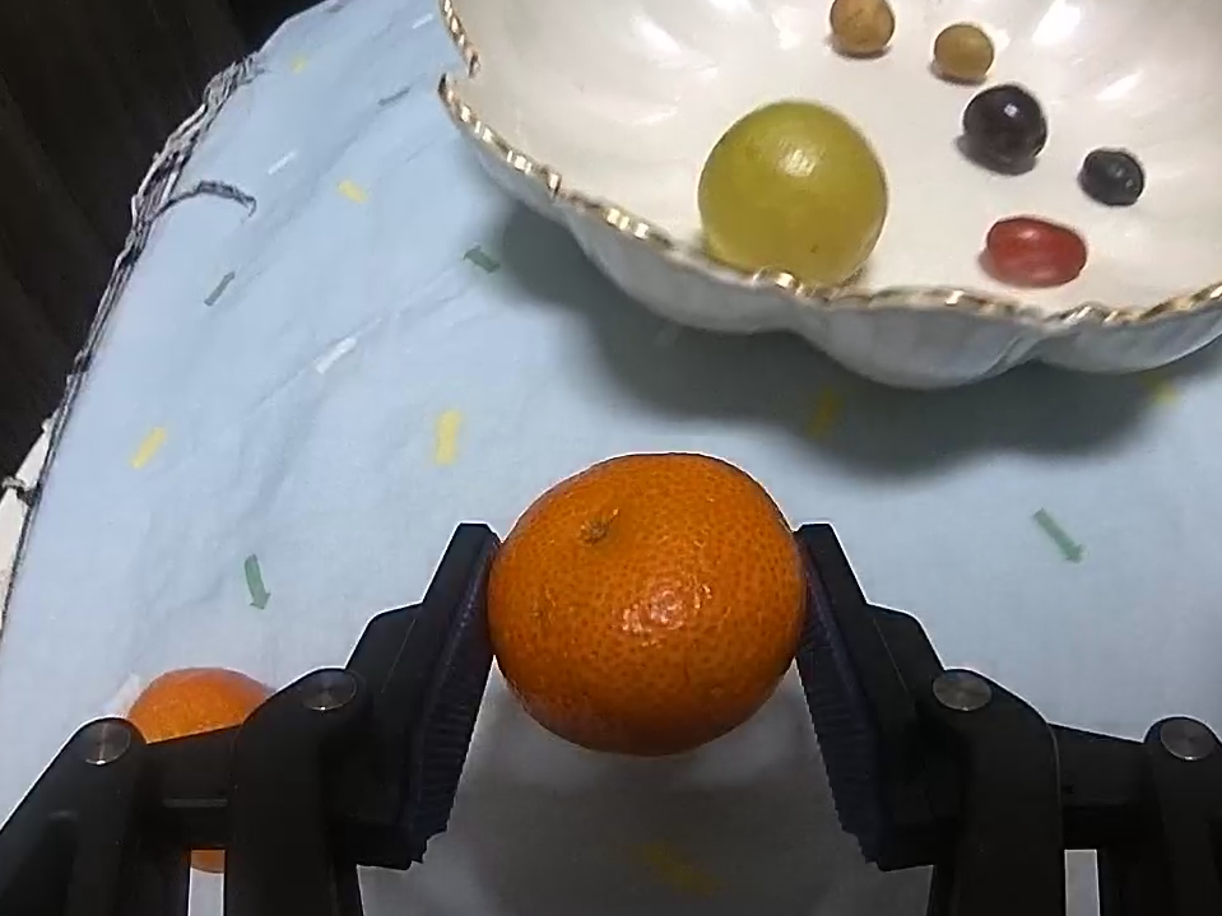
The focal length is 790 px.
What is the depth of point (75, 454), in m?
0.193
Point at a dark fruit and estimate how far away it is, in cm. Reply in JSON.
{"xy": [1002, 124], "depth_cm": 22.0}
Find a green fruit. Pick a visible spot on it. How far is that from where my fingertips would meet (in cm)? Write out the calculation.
Where the fingertips would meet: at (645, 552), depth ≈ 13.1 cm
Green fruit: at (789, 187), depth ≈ 17.7 cm
Forward = object depth - fingertip depth = 17.7 - 13.1 = 4.6 cm
Right of the fingertips ≈ 3.3 cm
Down from the fingertips ≈ -7.2 cm
Distance = √(forward² + right² + down²) = √(4.6² + 3.3² + (-7.2)²) = 9.2 cm
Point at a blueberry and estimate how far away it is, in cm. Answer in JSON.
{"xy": [1114, 176], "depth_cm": 21.1}
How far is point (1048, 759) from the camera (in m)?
0.062
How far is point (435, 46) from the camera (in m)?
0.323
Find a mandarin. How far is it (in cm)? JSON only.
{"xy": [647, 595], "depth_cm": 9.1}
